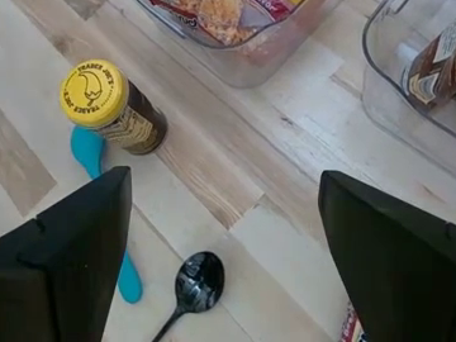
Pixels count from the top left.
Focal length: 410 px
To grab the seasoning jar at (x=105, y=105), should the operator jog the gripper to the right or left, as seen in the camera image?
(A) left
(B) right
(A)
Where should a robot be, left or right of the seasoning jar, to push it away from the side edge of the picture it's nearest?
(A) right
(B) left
(B)
